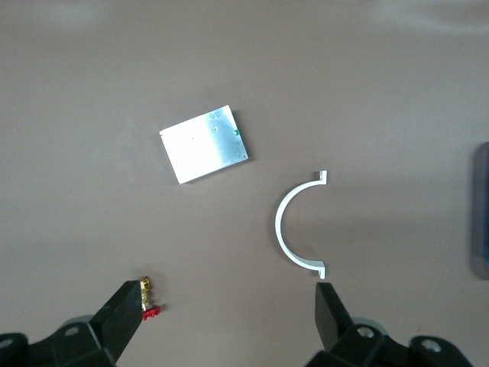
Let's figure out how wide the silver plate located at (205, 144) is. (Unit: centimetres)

13.0 cm, roughly.

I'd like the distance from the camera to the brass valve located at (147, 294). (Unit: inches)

It's roughly 22.3 in from the lens.

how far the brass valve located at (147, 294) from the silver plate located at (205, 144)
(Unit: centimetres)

roughly 30.8 cm

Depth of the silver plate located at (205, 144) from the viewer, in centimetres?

Around 51.5 cm.

